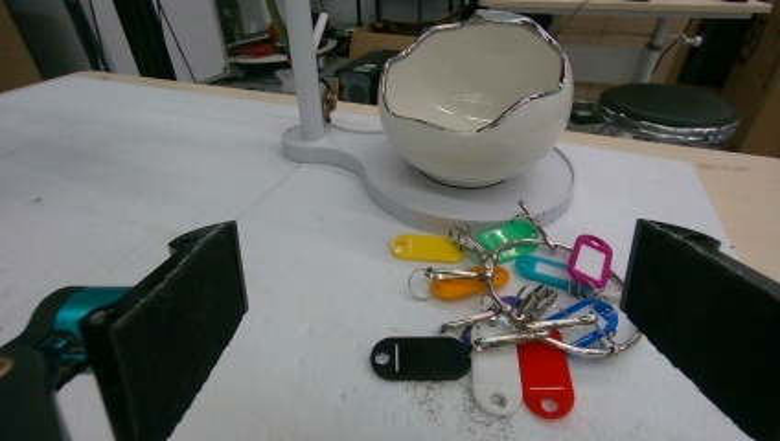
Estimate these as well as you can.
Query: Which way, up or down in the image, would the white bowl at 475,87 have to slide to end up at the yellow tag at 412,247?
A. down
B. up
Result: A.
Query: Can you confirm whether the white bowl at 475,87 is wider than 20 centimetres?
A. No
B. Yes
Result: A.
